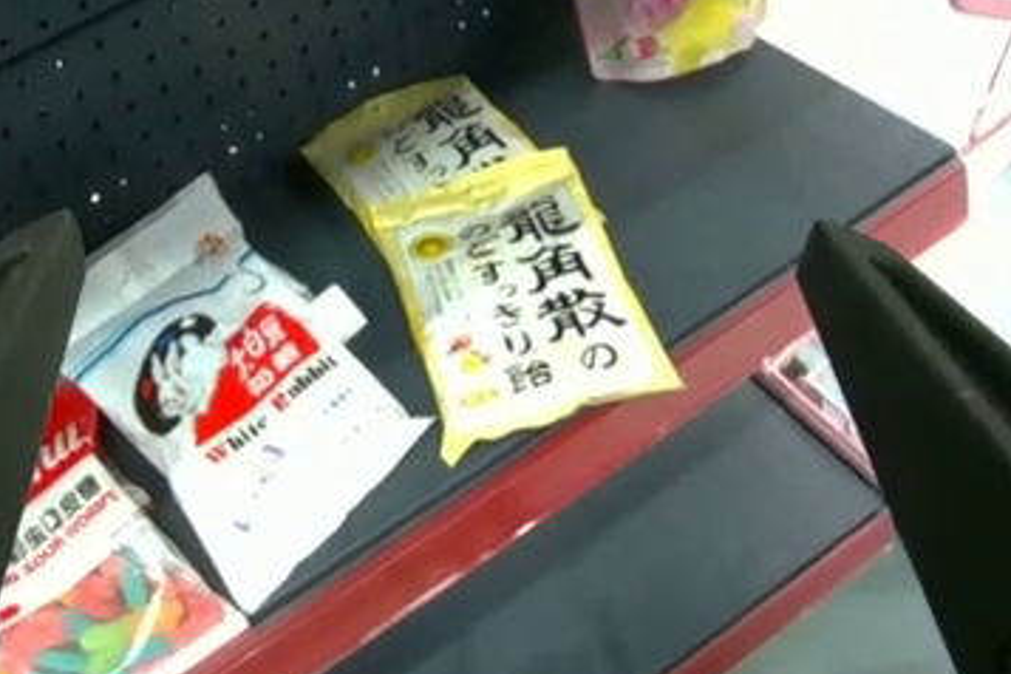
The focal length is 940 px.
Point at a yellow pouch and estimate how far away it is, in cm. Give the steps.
Location: (539, 346)
Edge pixels: (413, 334), (617, 265)
Apparent size = sqrt((617 - 413)^2 + (334 - 265)^2) = 215 px
Real size: about 12.4 cm
Depth = focal length * real size / apparent size = 940 * 12.4 / 215 = 54.2 cm
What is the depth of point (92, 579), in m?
0.472
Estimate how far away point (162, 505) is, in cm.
50.0
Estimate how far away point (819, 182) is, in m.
0.587
